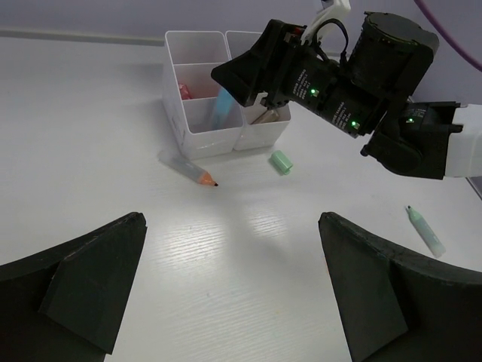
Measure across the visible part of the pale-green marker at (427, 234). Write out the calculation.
Real size ≈ 10.4 cm
Edges: (408, 207), (441, 255)
Apparent size = √((441 - 408)² + (255 - 207)²) = 58 px
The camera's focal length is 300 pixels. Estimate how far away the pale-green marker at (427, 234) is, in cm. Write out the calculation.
Distance from the camera = focal length · real size / apparent size = 300 · 10.4 / 58 = 53.8 cm
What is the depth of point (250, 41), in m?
0.51
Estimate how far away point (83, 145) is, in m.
0.45
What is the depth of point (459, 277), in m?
0.07
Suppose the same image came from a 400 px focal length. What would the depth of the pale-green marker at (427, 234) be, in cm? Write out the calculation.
Distance from the camera = focal length · real size / apparent size = 400 · 10.4 / 58 = 71.7 cm
